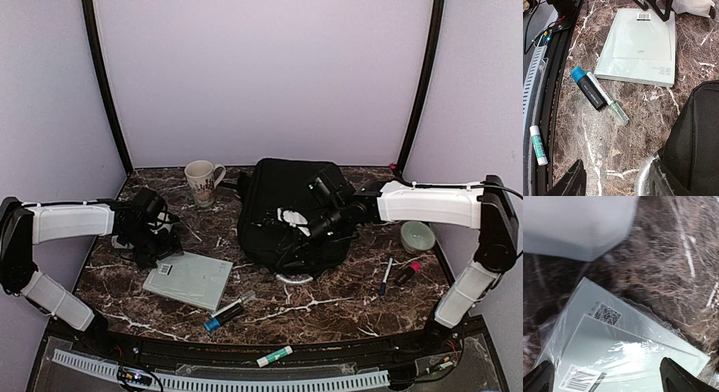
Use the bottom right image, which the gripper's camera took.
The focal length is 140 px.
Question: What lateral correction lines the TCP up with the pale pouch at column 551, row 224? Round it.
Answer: 3 cm left

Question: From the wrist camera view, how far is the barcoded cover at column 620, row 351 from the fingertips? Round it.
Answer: approximately 3 cm

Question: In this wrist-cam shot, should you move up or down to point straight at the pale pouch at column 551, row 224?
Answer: up

